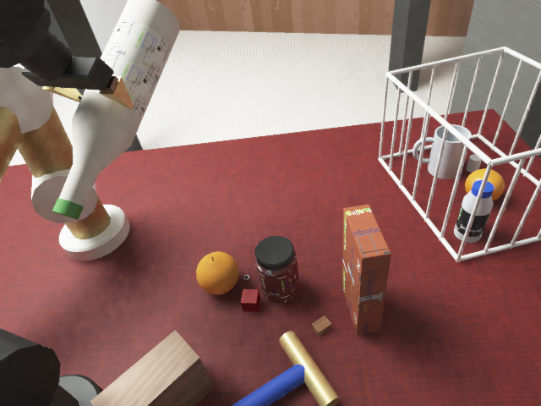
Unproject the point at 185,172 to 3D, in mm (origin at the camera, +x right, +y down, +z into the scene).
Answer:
(-208, -74, 910)

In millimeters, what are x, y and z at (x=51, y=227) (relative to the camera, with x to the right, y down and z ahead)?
(-484, 55, 819)

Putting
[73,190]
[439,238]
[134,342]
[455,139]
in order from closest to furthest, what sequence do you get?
[73,190] < [134,342] < [439,238] < [455,139]

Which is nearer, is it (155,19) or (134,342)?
(155,19)

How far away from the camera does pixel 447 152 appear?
2.418ft

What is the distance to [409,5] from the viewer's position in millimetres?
2039

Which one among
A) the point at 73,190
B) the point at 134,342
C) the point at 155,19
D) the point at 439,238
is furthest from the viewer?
the point at 439,238

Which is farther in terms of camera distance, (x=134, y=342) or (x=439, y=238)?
(x=439, y=238)

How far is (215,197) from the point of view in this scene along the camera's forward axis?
32.57 inches

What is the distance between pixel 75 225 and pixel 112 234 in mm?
66

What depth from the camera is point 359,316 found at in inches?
20.41

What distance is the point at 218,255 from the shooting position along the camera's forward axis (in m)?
0.615

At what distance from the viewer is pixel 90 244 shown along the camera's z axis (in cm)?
71.4

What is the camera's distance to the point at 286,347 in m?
0.528

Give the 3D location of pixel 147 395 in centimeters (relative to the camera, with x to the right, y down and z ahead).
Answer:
(-14.5, 22.7, 43.7)

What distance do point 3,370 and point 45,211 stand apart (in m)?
0.351

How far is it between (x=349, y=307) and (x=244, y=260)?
20.8 cm

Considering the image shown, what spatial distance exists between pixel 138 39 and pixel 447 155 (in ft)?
1.959

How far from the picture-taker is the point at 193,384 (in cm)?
48.0

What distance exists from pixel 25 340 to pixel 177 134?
2.078m

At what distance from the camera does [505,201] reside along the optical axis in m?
0.545

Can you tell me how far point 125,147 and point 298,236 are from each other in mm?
360

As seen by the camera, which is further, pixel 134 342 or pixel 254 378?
pixel 134 342
